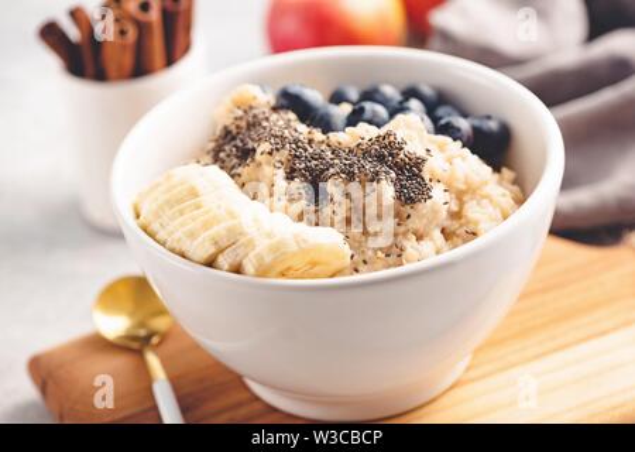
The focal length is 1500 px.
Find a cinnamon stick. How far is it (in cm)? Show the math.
Position in the image: (85, 41)
Opposite edges: (78, 6), (93, 78)
Apparent size = √((93 - 78)² + (78 - 6)²) = 74 px
Physical size ≈ 3.1 cm
Distance from the camera = focal length × physical size / apparent size = 1500 × 3.1 / 74 = 62.8 cm
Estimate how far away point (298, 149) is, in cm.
47.1
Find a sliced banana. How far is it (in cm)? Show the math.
Position in the image: (236, 229)
Opposite edges: (140, 195), (346, 266)
Apparent size = √((346 - 140)² + (266 - 195)²) = 218 px
Physical size ≈ 6.4 cm
Distance from the camera = focal length × physical size / apparent size = 1500 × 6.4 / 218 = 44.0 cm
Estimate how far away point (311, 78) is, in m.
0.530
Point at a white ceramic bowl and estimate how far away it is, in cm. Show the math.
Position in the image: (349, 314)
Opposite edges: (150, 280), (548, 221)
Apparent size = √((548 - 150)² + (280 - 221)²) = 402 px
Physical size ≈ 12.1 cm
Distance from the camera = focal length × physical size / apparent size = 1500 × 12.1 / 402 = 45.1 cm
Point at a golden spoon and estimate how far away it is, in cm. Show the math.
Position in the image: (138, 332)
Opposite edges: (116, 280), (178, 423)
Apparent size = √((178 - 116)² + (423 - 280)²) = 156 px
Physical size ≈ 5.6 cm
Distance from the camera = focal length × physical size / apparent size = 1500 × 5.6 / 156 = 53.8 cm
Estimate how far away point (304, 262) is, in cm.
43.3
